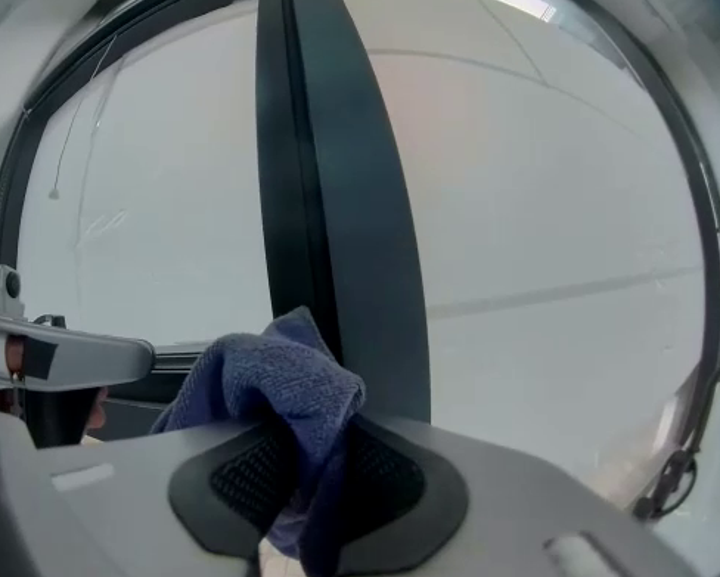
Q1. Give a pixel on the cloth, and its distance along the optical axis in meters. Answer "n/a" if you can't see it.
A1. 281,388, 0.082 m

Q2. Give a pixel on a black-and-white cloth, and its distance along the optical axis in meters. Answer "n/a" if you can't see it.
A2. n/a

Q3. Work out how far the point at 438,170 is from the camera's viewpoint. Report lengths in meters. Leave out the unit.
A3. 0.259

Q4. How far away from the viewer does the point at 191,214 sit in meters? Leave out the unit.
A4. 0.228

